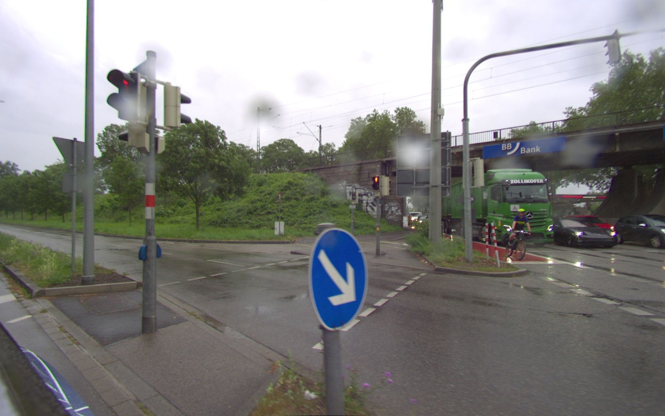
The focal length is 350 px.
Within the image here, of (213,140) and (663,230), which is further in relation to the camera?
(213,140)

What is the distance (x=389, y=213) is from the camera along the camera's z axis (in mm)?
30855

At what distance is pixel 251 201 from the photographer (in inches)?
1344

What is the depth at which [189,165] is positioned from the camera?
23740mm

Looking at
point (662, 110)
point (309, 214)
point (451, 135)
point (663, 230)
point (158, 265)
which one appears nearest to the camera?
point (158, 265)

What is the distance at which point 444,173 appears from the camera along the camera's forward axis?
14036mm

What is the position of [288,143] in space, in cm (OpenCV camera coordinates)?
(-890, -1420, 7965)

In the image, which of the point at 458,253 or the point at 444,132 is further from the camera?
the point at 444,132

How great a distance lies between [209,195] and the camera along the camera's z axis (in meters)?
26.2

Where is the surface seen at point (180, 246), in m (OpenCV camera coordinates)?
(-8.44, 2.22, 19.84)

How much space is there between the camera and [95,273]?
26.6ft

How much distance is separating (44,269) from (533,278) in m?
11.0

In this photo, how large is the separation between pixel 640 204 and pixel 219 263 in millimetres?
30953

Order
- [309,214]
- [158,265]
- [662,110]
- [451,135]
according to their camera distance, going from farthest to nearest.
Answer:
[662,110], [309,214], [451,135], [158,265]

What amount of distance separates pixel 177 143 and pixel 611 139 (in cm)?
2893

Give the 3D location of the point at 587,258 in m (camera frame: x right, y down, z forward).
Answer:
(9.20, 1.78, 12.20)

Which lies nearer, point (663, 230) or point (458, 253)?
point (458, 253)

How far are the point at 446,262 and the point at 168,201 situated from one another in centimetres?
4512

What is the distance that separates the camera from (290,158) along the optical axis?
74.6 meters

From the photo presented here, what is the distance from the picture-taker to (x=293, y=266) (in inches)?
425

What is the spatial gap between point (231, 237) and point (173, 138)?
953 cm

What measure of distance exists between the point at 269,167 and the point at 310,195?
43949 mm

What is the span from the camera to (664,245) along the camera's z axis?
1529 centimetres
